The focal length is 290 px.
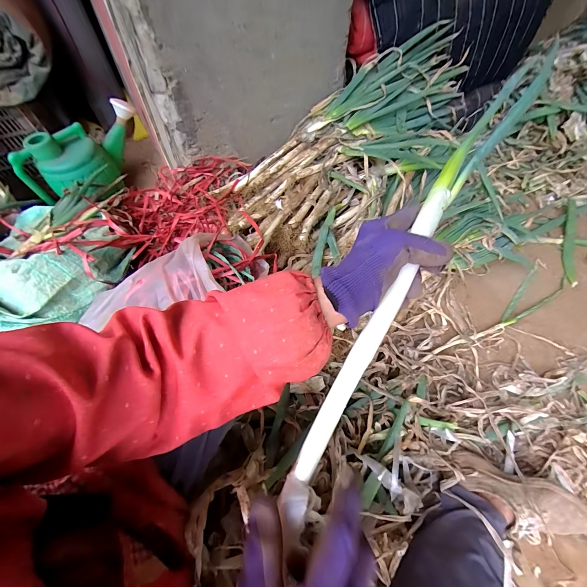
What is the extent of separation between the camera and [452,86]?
2.940ft

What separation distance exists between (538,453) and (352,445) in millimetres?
403

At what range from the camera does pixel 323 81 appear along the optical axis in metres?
0.911

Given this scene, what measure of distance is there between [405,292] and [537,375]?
2.163ft

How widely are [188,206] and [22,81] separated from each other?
641 mm

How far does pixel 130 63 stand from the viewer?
0.846 m

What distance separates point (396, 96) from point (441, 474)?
39.39 inches

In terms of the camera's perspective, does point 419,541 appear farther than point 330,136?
No

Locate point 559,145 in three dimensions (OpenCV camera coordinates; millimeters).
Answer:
(955, -531, 1026)

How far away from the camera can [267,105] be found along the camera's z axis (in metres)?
0.889

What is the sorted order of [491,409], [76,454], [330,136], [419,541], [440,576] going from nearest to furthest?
[76,454] < [440,576] < [419,541] < [491,409] < [330,136]

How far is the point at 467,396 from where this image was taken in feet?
2.167

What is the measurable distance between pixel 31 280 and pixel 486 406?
108.9 cm

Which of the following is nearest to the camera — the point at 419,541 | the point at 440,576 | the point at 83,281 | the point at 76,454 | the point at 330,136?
the point at 76,454

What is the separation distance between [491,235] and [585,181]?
526mm

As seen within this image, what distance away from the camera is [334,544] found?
178mm

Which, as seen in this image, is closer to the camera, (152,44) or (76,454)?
(76,454)

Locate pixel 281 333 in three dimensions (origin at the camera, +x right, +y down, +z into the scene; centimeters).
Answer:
(-1.0, 3.4, 24.1)

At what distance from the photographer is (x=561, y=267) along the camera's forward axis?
34.82 inches

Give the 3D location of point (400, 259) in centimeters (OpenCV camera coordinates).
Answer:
(10.0, -3.2, 26.5)

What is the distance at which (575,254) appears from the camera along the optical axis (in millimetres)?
899

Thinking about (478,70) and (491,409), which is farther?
(478,70)

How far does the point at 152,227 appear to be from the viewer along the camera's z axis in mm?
958
